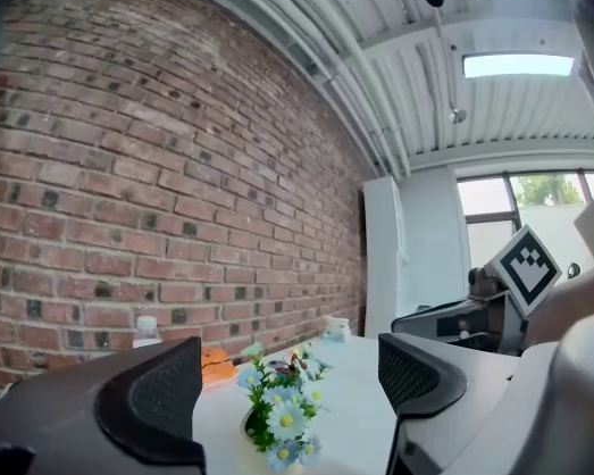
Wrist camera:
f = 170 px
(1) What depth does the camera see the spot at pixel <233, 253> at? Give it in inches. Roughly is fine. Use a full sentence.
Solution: Relative to the camera, the spot at pixel <233, 253> sits at a depth of 20 inches.
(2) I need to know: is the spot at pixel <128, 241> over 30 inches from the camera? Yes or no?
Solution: no
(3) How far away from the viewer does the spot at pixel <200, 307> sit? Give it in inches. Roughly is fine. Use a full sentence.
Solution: The photo places the spot at pixel <200, 307> at a depth of 16 inches.
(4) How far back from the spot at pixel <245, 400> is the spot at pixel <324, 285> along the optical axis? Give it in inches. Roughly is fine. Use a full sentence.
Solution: Along the optical axis, the spot at pixel <324, 285> is offset behind the spot at pixel <245, 400> by 25 inches.
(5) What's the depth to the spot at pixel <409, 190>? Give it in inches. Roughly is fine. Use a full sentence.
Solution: The spot at pixel <409, 190> is at a depth of 83 inches.
